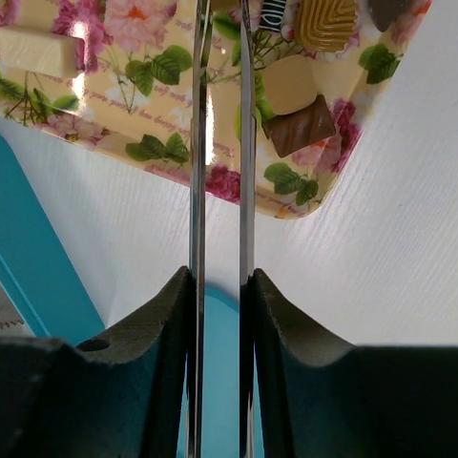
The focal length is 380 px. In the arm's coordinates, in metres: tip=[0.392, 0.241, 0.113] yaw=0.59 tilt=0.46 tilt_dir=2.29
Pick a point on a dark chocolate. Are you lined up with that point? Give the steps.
Dark chocolate: pixel (385, 18)
Going straight down, the gripper lands at: (232, 206)
Offset right in the image ≈ 0.071 m
Offset up in the image ≈ 0.098 m
Image right, in the arm's axes = (cos(yaw), sin(yaw)) = (cos(0.59), sin(0.59)) = (0.831, 0.556)
Image up, in the arm's axes = (-sin(yaw), cos(yaw)) = (-0.556, 0.831)
Move = offset right × image right + offset up × image up = 0.071 × (0.831, 0.556) + 0.098 × (-0.556, 0.831) = (0.005, 0.121) m
Goal = tip + move = (0.392, 0.241) + (0.005, 0.121) = (0.397, 0.362) m
Length of the move = √(0.005² + 0.121²) = 0.121 m
Lined up (within 0.02 m)? 0.121 ≥ 0.02, so no
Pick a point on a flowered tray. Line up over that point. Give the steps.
Flowered tray: pixel (124, 109)
Going straight down, the gripper lands at: (232, 206)
Offset right in the image ≈ -0.062 m
Offset up in the image ≈ 0.053 m
Image right, in the arm's axes = (cos(yaw), sin(yaw)) = (cos(0.59), sin(0.59)) = (0.831, 0.556)
Image up, in the arm's axes = (-sin(yaw), cos(yaw)) = (-0.556, 0.831)
Move = offset right × image right + offset up × image up = -0.062 × (0.831, 0.556) + 0.053 × (-0.556, 0.831) = (-0.081, 0.010) m
Goal = tip + move = (0.392, 0.241) + (-0.081, 0.010) = (0.311, 0.251) m
Length of the move = √((-0.081)² + 0.010²) = 0.082 m
Lined up to begin with (within 0.02 m)? 0.082 ≥ 0.02, so no
